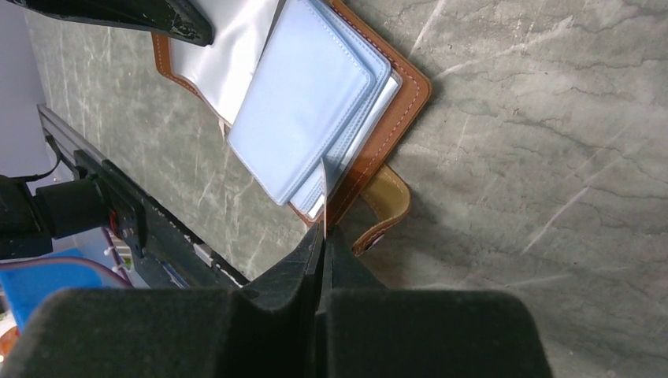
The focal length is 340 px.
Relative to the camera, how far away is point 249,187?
0.745 ft

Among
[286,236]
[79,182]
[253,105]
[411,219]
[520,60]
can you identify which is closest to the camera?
[520,60]

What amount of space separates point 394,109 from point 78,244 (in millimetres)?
677

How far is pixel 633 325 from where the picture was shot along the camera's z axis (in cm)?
10.7

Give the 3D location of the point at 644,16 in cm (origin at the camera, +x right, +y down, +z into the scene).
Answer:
(7.9, -4.4, 8.8)

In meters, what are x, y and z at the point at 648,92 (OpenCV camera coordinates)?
(0.083, -0.025, 0.091)

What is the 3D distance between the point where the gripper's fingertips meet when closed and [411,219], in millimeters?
37

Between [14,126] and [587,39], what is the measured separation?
770 millimetres

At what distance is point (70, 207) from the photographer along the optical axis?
1.248 feet

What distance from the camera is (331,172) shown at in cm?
16.3

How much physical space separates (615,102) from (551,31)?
27 millimetres

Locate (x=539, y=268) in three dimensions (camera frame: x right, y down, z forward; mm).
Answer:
(71, 29, 120)

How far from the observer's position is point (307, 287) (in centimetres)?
8.0

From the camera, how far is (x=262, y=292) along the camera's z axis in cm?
7.5

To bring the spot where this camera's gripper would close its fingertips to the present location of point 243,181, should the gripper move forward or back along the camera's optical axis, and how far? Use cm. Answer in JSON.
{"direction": "forward", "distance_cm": 8.1}

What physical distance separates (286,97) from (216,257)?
6.98 inches

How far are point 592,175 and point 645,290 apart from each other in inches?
1.51

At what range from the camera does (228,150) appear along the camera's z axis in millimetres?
231

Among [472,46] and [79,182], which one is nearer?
[472,46]

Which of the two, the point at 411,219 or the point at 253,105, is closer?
the point at 411,219

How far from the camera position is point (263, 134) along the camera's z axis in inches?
7.15

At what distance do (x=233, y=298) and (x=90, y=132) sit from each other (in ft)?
1.67

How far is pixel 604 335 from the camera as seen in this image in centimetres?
11.2

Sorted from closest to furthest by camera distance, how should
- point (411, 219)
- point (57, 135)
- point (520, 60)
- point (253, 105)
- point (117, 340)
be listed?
point (117, 340), point (520, 60), point (411, 219), point (253, 105), point (57, 135)

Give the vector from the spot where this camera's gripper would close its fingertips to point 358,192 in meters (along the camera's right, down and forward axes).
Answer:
(0.014, -0.016, 0.010)

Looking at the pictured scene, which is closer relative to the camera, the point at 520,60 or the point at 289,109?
the point at 520,60

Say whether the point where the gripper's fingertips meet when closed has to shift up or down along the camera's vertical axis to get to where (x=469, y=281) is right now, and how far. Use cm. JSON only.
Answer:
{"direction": "down", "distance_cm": 2.0}
